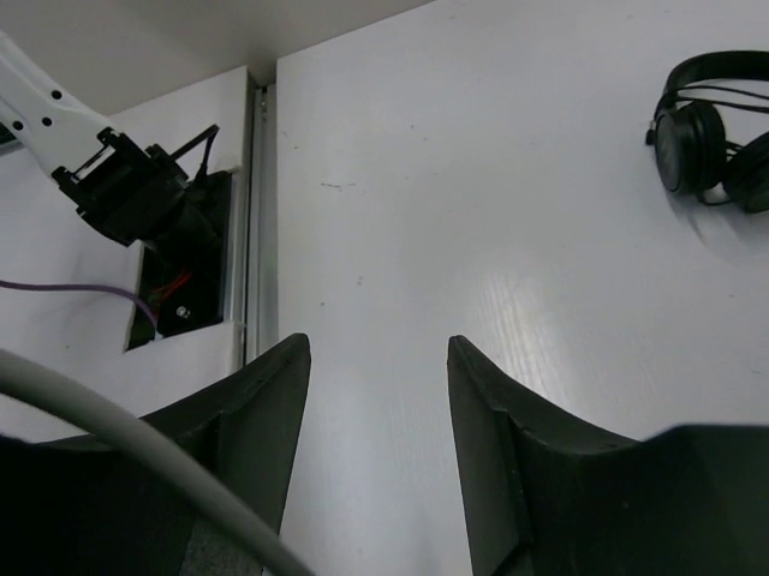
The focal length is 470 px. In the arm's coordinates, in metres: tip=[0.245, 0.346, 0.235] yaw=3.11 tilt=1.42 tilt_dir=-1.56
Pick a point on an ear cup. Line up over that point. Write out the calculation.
Ear cup: at (746, 179)
Spot straight below the gripper: (473, 466)
Error right in the picture ≈ 0.215 m
Error up in the picture ≈ 0.174 m
Picture right, in the arm's axes = (cos(yaw), sin(yaw)) = (cos(3.11), sin(3.11)) = (-1.000, 0.032)
Picture up, in the arm's axes = (-sin(yaw), cos(yaw)) = (-0.032, -1.000)
Move = error right × picture right + error up × picture up = 0.215 × (-1.000, 0.032) + 0.174 × (-0.032, -1.000) = (-0.221, -0.167) m
New position = tip + move = (0.245, 0.346) + (-0.221, -0.167) = (0.024, 0.179) m
Distance to move = √((-0.221)² + (-0.167)²) = 0.277 m
Already lined up (within 0.02 m)? 0.277 ≥ 0.02, so no
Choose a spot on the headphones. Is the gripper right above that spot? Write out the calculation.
Headphones: at (695, 155)
Spot straight below the gripper: (473, 466)
Error right in the picture ≈ 0.187 m
Error up in the picture ≈ 0.198 m
Picture right, in the arm's axes = (cos(yaw), sin(yaw)) = (cos(3.11), sin(3.11)) = (-1.000, 0.032)
Picture up, in the arm's axes = (-sin(yaw), cos(yaw)) = (-0.032, -1.000)
Move = error right × picture right + error up × picture up = 0.187 × (-1.000, 0.032) + 0.198 × (-0.032, -1.000) = (-0.193, -0.192) m
New position = tip + move = (0.245, 0.346) + (-0.193, -0.192) = (0.052, 0.154) m
Distance to move = √((-0.193)² + (-0.192)²) = 0.272 m
Lined up (within 0.02 m)? 0.272 ≥ 0.02, so no
